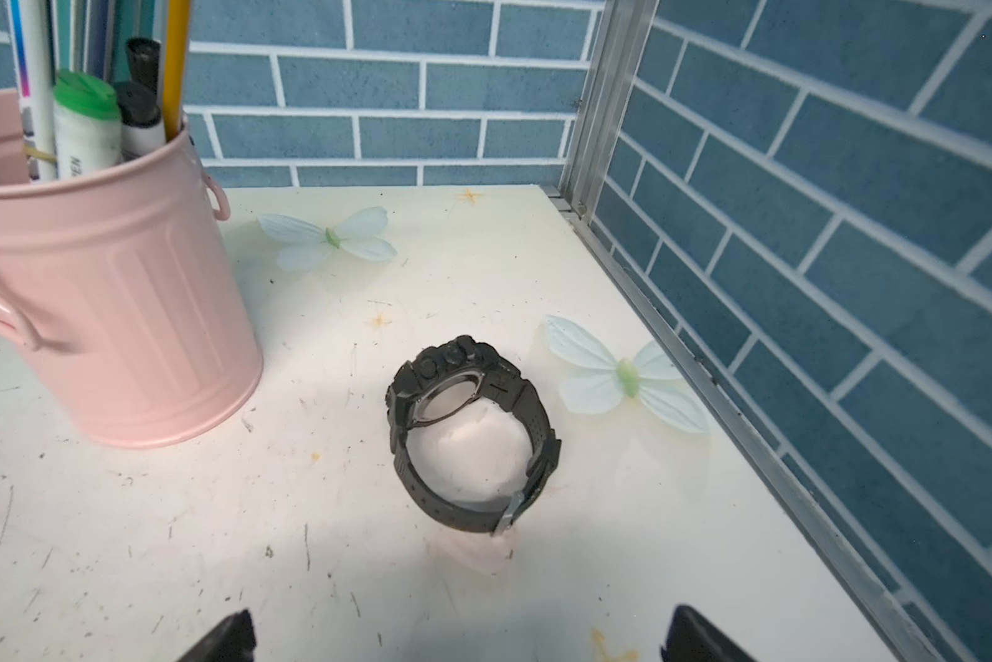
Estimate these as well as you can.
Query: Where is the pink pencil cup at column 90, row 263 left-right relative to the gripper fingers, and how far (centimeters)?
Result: Close to 12.4 centimeters to the left.
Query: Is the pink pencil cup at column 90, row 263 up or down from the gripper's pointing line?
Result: Move up.
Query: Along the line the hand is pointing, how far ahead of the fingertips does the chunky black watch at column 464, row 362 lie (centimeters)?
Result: 11.7 centimeters ahead.
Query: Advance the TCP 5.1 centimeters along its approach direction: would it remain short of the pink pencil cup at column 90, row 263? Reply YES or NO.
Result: YES.
